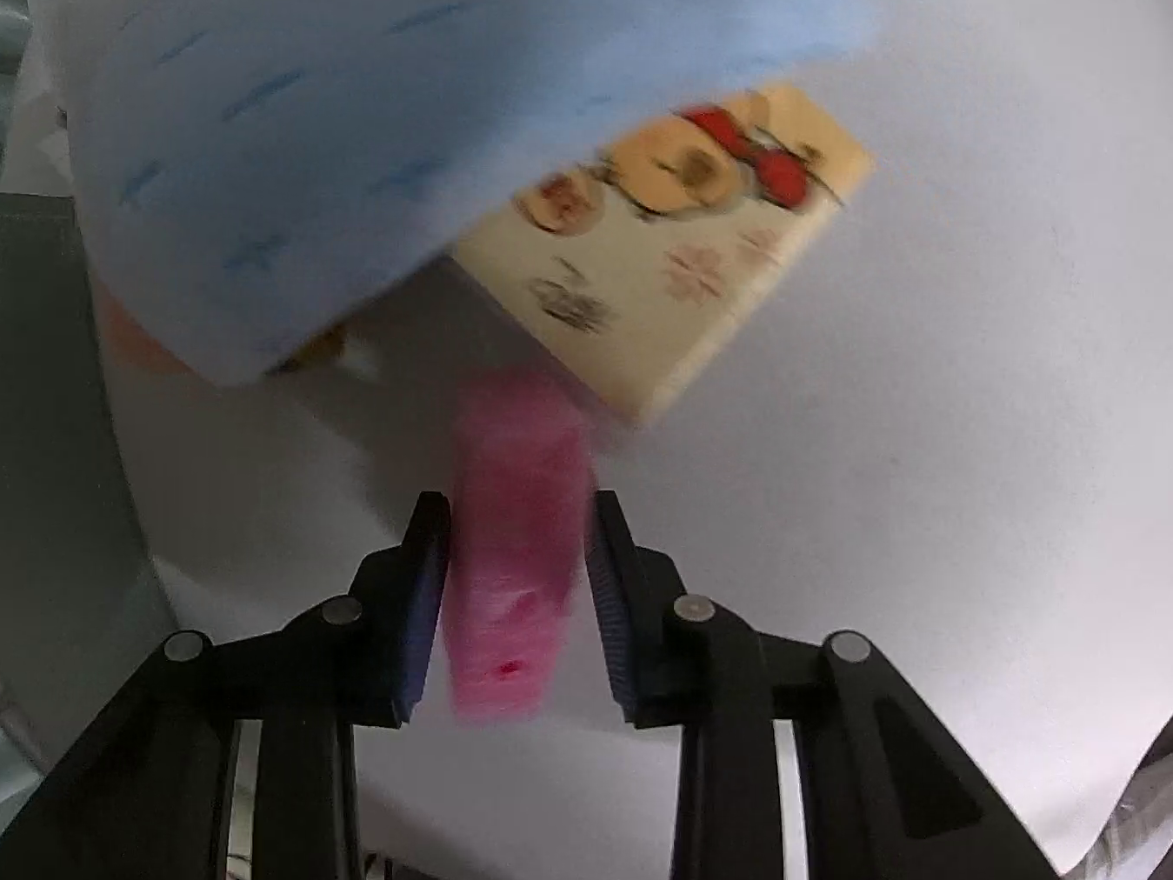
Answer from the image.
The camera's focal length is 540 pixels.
**How wide is the folded pink cloth at column 520, row 565 where the fingers would close on it (cm)?**
Probably around 2.8 centimeters.

**What's nearer the camera in this picture, the light blue towel at column 398, row 87 or the cream printed cloth at column 685, row 252?**
The light blue towel is the nearer one.

